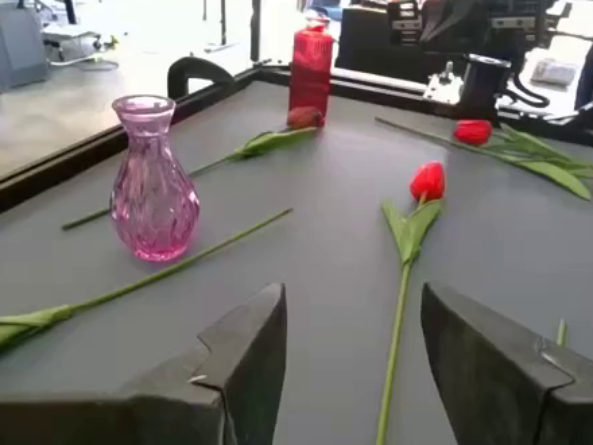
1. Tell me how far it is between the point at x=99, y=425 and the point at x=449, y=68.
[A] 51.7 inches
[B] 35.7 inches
B
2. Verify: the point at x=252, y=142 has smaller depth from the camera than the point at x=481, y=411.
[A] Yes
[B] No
B
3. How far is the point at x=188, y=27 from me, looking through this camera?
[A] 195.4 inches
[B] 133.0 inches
A
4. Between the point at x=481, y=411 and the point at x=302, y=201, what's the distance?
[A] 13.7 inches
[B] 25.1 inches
A
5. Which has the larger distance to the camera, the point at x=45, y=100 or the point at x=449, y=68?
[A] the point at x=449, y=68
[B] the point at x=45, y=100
B
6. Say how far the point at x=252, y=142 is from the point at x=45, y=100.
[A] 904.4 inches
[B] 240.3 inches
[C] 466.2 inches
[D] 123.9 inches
D
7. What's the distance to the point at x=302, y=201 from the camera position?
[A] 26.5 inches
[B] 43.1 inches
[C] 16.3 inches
C
